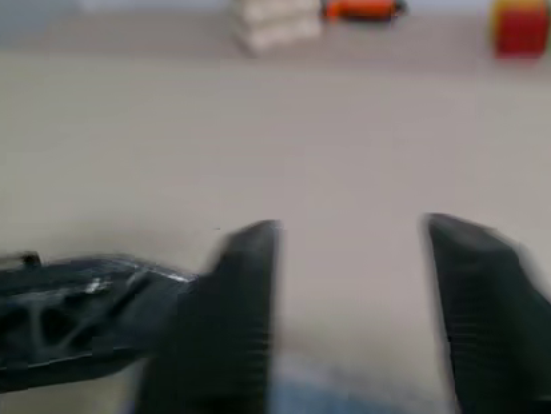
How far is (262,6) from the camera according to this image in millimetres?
545

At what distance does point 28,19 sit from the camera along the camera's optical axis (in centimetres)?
88.6

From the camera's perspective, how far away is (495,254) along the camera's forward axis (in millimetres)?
76

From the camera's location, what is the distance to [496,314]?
0.225 ft

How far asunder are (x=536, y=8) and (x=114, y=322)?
18.81 inches

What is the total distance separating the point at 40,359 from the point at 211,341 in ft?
0.18

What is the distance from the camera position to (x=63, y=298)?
4.11 inches

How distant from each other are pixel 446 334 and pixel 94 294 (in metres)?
0.07

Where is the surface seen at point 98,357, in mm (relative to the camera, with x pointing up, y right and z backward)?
(-30, -35, -105)

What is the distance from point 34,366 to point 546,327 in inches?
3.63

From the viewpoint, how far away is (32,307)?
4.08 inches

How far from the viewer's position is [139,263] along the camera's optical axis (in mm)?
108

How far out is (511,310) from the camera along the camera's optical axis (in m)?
0.07

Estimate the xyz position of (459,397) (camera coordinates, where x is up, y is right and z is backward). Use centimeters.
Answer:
(-2.9, 2.8, -7.9)

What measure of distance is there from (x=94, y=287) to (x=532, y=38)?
474 millimetres

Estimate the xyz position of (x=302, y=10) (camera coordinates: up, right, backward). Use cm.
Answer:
(20.9, 2.9, -55.9)

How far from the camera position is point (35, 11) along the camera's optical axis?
0.87 metres
